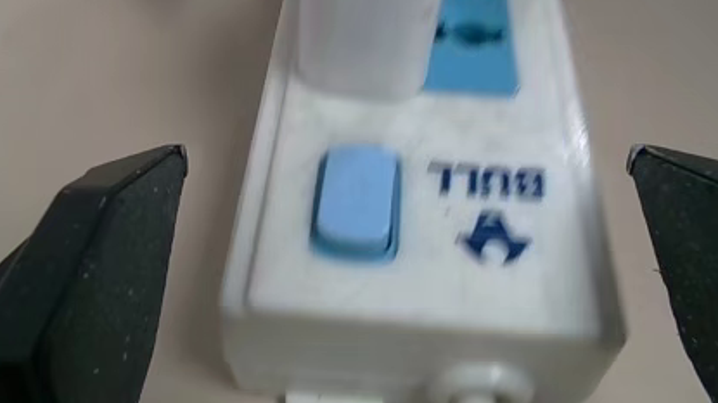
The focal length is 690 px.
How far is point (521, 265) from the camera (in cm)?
9.9
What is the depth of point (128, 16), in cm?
17.1
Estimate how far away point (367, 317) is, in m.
0.093
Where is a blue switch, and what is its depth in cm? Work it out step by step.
Location: (359, 173)
Opposite edges: (353, 260), (358, 145)
Size in pixels = √((358 - 353)² + (260 - 145)²) = 115 px
Physical size ≈ 1.8 cm
Depth = focal length × physical size / size in pixels = 690 × 1.8 / 115 = 10.8 cm
